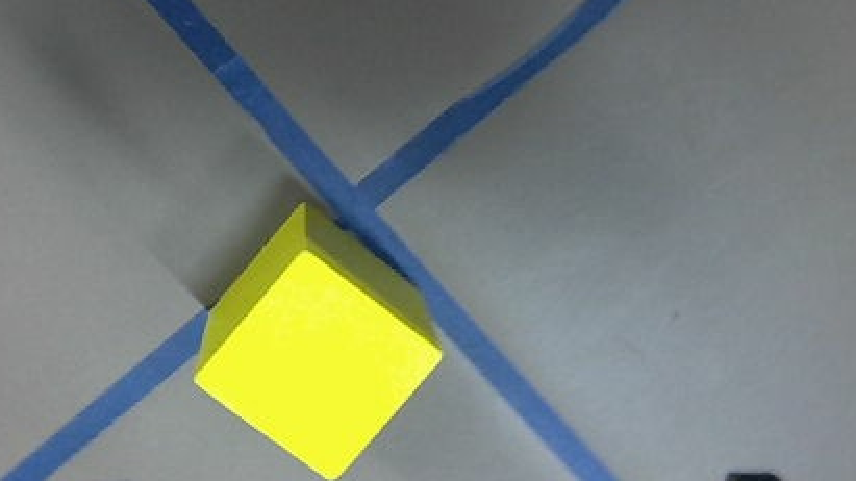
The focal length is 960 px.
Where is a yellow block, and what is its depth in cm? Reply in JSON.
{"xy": [321, 342], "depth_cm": 25.9}
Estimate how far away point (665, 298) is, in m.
0.32
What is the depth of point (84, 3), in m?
0.29
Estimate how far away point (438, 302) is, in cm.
31.2
